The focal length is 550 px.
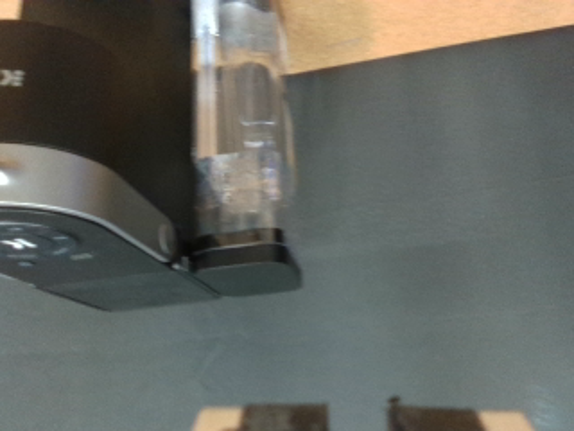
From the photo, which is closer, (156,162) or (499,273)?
(156,162)

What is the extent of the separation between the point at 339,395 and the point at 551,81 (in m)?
0.439

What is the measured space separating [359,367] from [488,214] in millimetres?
222

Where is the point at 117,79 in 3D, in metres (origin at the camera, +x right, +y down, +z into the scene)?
(-0.111, -0.083, 0.342)

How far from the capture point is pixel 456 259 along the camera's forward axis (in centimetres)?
60.5

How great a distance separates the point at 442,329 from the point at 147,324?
0.329 metres

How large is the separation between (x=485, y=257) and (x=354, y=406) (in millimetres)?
213

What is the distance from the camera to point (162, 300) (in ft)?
1.680

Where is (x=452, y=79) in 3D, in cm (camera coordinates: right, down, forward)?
(19.3, -16.6, 67.9)

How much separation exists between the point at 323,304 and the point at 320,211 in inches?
4.37

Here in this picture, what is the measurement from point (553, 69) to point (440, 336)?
0.349 metres

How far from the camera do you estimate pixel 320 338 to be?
0.597 metres

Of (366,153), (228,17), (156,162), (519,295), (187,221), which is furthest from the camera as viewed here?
(366,153)

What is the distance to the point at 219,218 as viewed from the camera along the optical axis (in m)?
0.441

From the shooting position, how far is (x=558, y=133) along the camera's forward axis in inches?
24.98

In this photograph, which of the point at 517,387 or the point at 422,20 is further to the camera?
the point at 422,20

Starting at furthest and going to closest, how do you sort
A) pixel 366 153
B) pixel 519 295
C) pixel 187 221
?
pixel 366 153, pixel 519 295, pixel 187 221

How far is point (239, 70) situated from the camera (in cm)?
50.6

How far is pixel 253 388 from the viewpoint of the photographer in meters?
0.588

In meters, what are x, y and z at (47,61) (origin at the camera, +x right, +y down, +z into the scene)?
(-0.137, -0.084, 0.305)

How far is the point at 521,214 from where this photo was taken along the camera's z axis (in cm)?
61.1

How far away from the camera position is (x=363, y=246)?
62.4cm

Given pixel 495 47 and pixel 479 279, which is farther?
pixel 495 47
